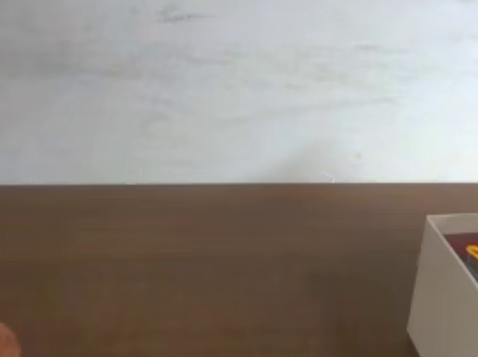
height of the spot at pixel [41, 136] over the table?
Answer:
It's 50 mm up.
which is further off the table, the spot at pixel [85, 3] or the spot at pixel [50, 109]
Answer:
The spot at pixel [85, 3] is higher.
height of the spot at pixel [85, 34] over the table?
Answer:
Its height is 148 mm.
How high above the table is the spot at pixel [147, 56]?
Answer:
Its height is 129 mm.
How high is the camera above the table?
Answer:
It's 252 mm up.
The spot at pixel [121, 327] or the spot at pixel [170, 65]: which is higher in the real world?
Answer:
It's the spot at pixel [170, 65].
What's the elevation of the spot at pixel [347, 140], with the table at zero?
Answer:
It's 48 mm up.
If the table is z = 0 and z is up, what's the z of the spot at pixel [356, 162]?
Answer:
It's 23 mm up.
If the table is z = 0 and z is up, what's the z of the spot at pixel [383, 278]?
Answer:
Its height is 0 mm.
